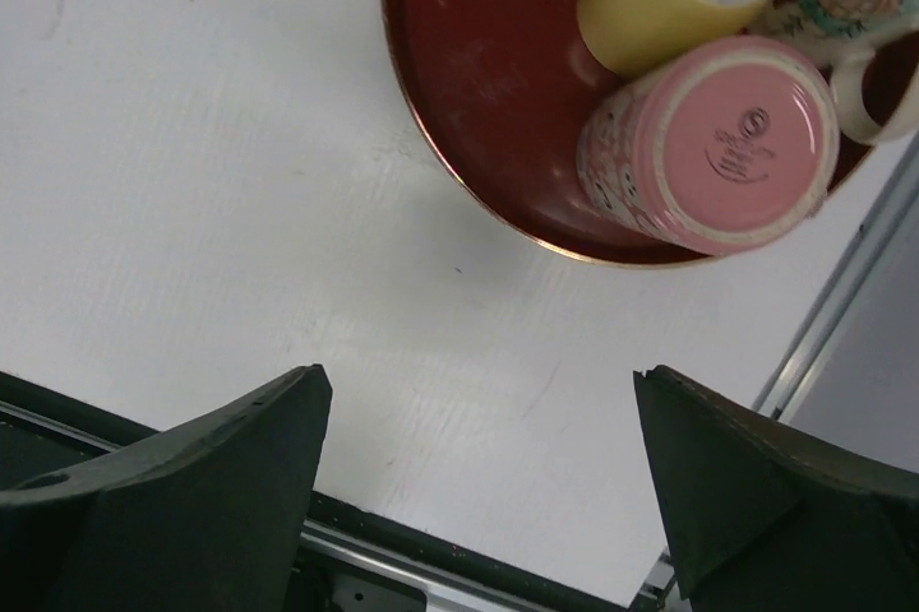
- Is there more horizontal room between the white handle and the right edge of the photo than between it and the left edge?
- No
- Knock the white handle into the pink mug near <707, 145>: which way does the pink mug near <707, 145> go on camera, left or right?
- Left
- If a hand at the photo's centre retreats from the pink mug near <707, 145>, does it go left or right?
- Left
